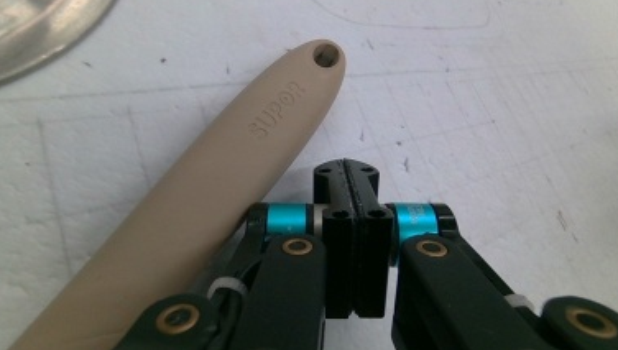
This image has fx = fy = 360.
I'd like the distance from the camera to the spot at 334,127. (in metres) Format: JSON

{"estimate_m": 0.126}

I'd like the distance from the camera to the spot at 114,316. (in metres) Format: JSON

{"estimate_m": 0.063}

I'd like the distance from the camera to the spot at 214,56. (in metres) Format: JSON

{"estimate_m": 0.115}

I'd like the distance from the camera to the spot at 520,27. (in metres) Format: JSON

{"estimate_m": 0.234}

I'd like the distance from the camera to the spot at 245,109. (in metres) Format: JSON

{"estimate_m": 0.087}

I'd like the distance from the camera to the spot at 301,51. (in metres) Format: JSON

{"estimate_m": 0.102}

